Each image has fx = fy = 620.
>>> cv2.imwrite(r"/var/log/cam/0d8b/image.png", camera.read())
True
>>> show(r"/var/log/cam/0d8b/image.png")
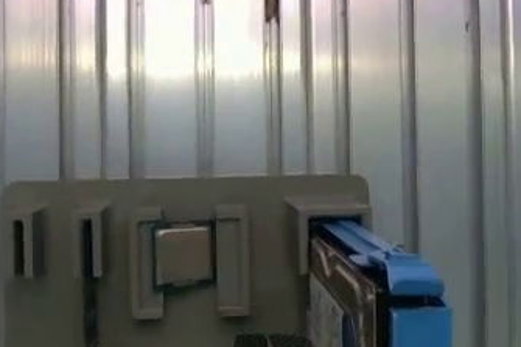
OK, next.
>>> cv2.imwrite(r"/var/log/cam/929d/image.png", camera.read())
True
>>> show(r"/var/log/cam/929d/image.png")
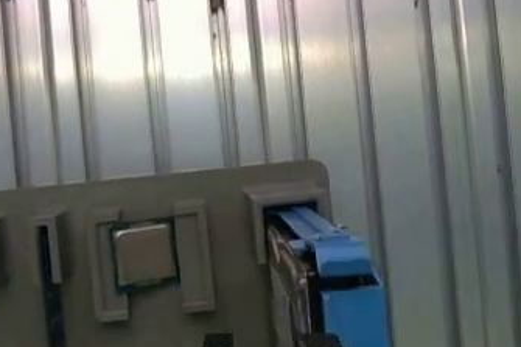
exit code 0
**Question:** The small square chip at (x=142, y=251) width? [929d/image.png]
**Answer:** Close to 1.2 inches.

